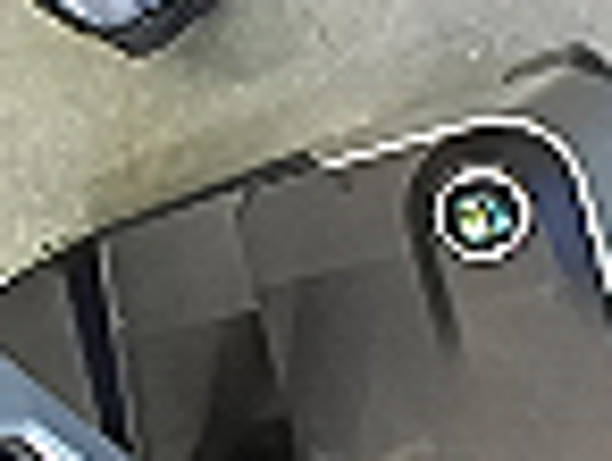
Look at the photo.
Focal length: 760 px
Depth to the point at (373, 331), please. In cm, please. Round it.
I'd say 50 cm.
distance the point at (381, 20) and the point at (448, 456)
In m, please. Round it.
0.43 m or so.
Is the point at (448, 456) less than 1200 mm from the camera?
yes
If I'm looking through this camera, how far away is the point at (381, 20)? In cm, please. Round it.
Roughly 74 cm from the viewpoint.
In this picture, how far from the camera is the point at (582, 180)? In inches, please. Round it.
17 in from the camera.
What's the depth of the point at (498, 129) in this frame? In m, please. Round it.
Close to 0.45 m.
